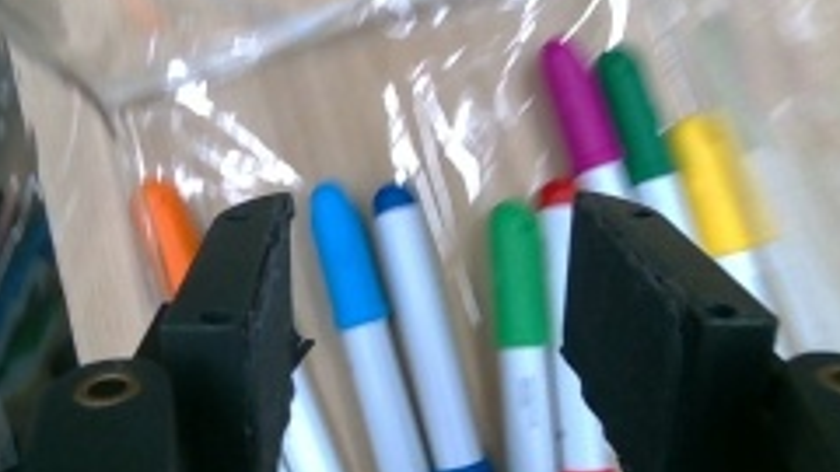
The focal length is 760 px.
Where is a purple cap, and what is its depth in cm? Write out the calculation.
Position in the image: (586, 124)
Edge pixels: (557, 39), (598, 162)
Span in pixels = √((598 − 557)² + (162 − 39)²) = 130 px
True span ≈ 4.3 cm
Distance from the camera = focal length × true span ÷ span in pixels = 760 × 4.3 ÷ 130 = 25.1 cm
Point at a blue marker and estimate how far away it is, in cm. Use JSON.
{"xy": [407, 253], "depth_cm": 23.8}
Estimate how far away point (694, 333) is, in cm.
7.2
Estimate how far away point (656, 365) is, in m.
0.078
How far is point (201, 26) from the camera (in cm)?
26.6
